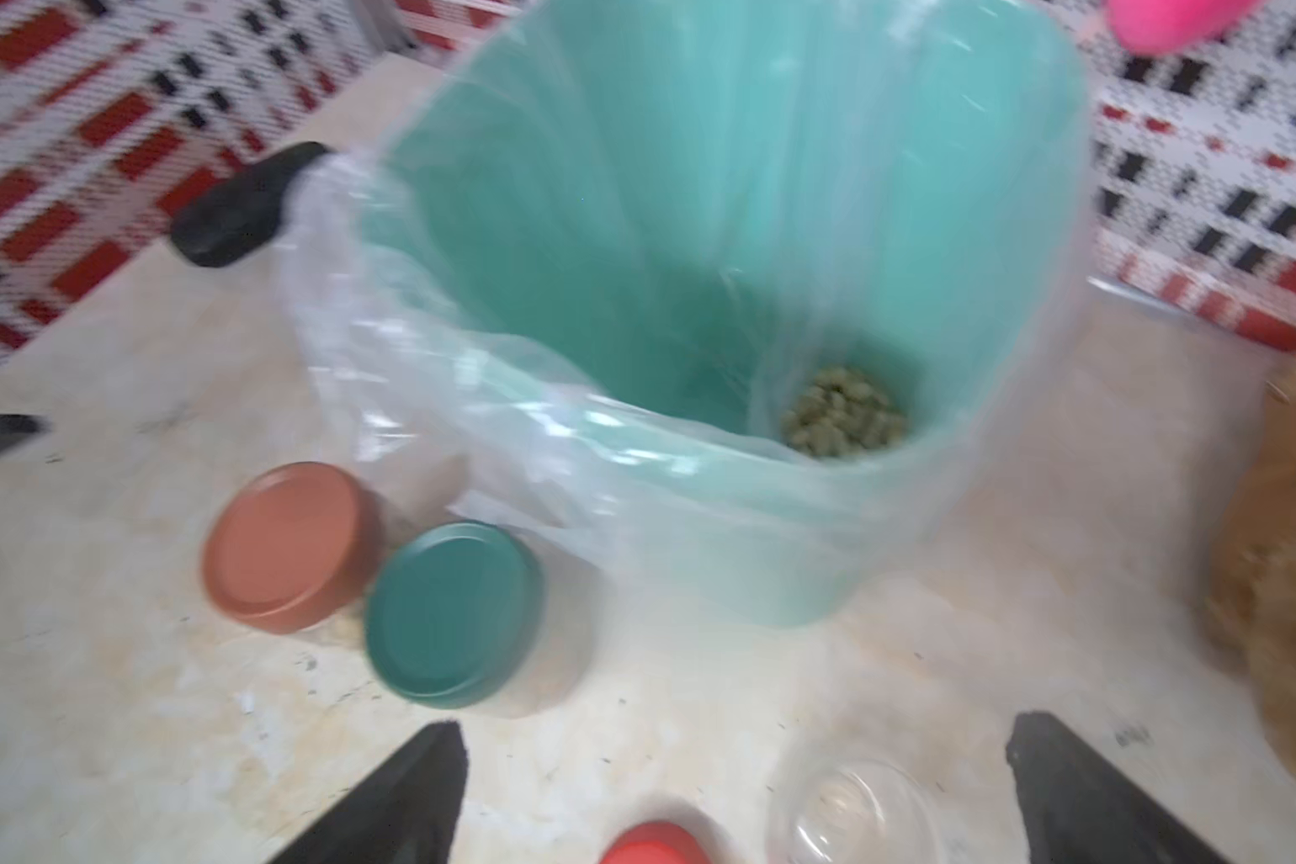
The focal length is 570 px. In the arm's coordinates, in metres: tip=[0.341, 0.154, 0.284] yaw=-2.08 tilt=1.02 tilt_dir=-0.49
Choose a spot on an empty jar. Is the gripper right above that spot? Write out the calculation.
Empty jar: pixel (867, 850)
Spot straight below the gripper: (748, 806)
Error right in the picture ≈ 0.065 m
Error up in the picture ≈ -0.020 m
Picture right, in the arm's axes = (cos(yaw), sin(yaw)) = (cos(-2.08), sin(-2.08)) = (-0.487, -0.873)
Picture up, in the arm's axes = (-sin(yaw), cos(yaw)) = (0.873, -0.487)
Move = error right × picture right + error up × picture up = 0.065 × (-0.487, -0.873) + (-0.020) × (0.873, -0.487) = (-0.049, -0.047) m
New position = tip + move = (0.341, 0.154) + (-0.049, -0.047) = (0.292, 0.107) m
Distance to move = √((-0.049)² + (-0.047)²) = 0.068 m
Lined up (within 0.02 m)? 0.068 ≥ 0.02, so no
